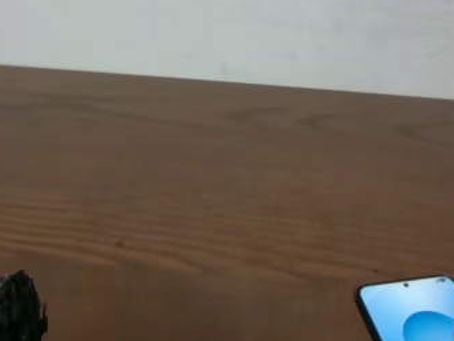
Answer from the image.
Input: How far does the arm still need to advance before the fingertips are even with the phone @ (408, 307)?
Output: 152 mm
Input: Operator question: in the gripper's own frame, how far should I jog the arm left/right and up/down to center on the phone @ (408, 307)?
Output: Right: 107 mm, down: 151 mm
